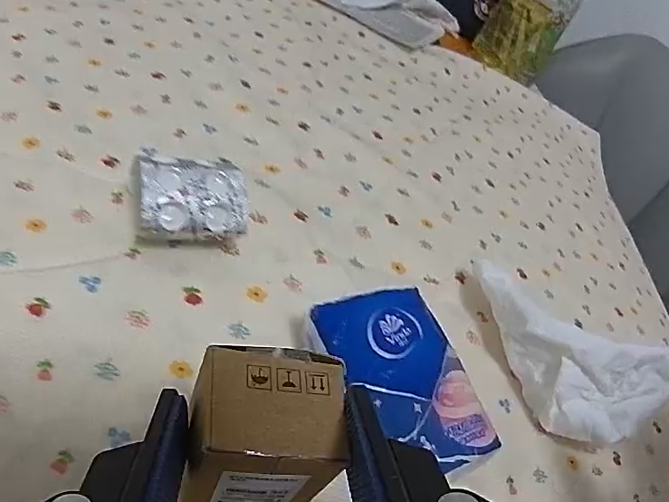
[request] With x increasing to the right across the image, is the x-coordinate of the crumpled white tissue greater than that of the blue tissue pack located at (406, 372)?
[reply] Yes
[request] If the camera were centred on the crumpled white tissue and should pan to centre the silver blister pack located at (189, 209), which pan direction would be an error, left or right?
[reply] Right
[request] Passing an item from the spot of the blue tissue pack located at (406, 372) to the spot of the silver blister pack located at (189, 209), which image direction does it move: right or left?
[reply] Left
[request] With a gradient filter shading the lower part of the frame, which of the silver blister pack located at (189, 209) or the crumpled white tissue receives heavier shading?
[reply] The crumpled white tissue
